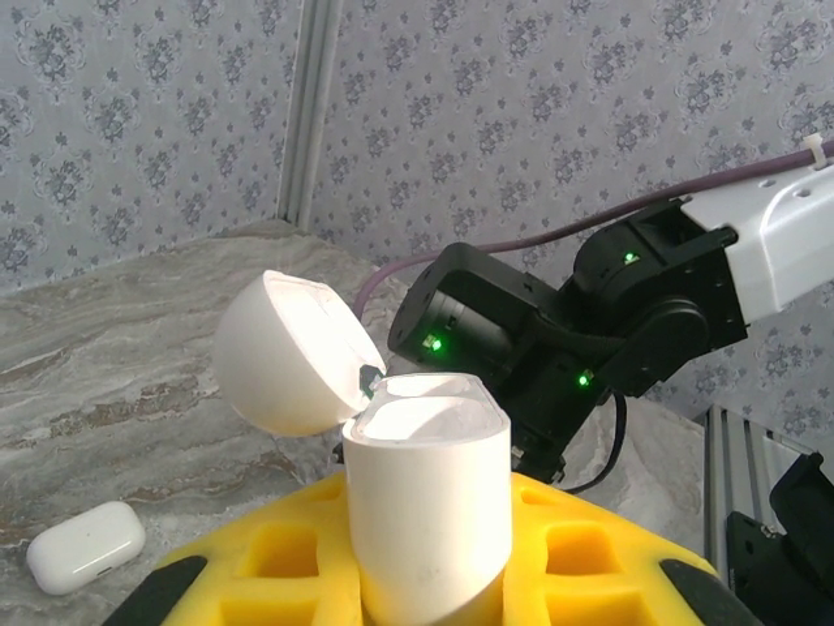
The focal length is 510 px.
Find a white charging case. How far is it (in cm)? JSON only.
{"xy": [102, 537], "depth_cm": 32.0}
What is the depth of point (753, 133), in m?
0.56
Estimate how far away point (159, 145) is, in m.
0.63
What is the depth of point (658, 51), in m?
0.58
